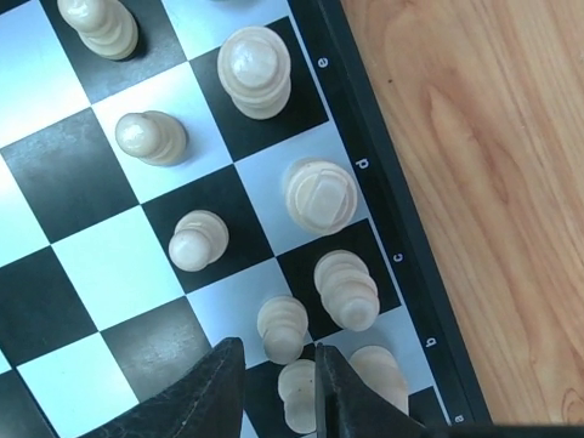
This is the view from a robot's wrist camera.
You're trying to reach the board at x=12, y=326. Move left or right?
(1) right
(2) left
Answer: 2
